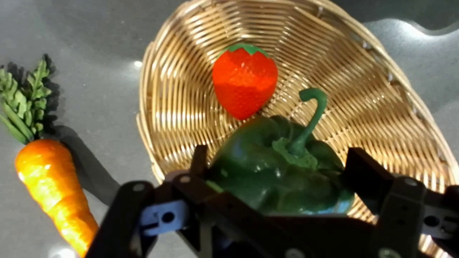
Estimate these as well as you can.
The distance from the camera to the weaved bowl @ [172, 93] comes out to 0.187 meters.
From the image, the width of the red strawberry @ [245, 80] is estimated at 0.044 meters.
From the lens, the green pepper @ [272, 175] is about 0.135 meters away.
